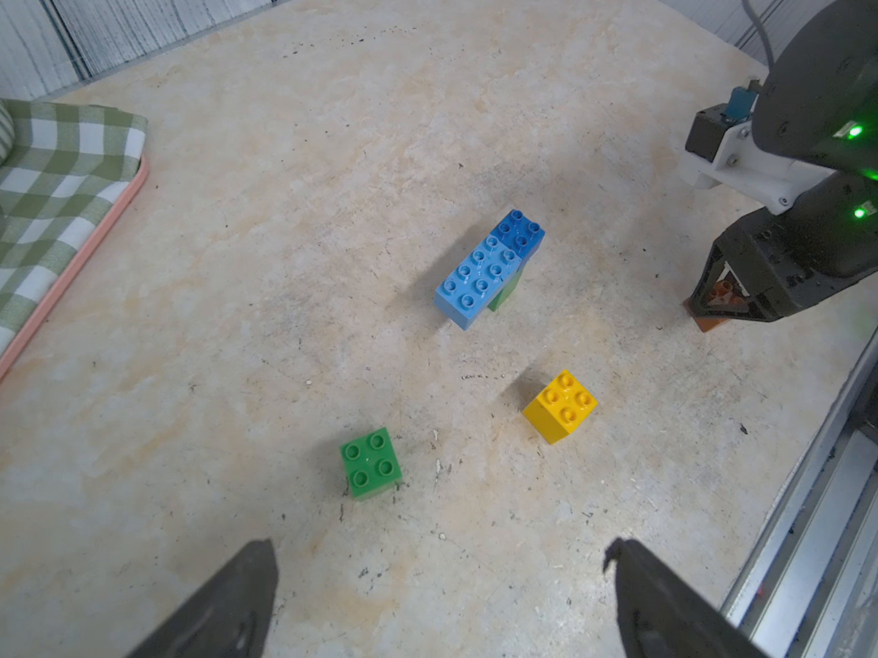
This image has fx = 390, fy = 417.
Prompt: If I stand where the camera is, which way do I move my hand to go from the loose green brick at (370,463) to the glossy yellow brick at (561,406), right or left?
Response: Right

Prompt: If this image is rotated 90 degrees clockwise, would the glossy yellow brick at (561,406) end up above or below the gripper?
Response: Below

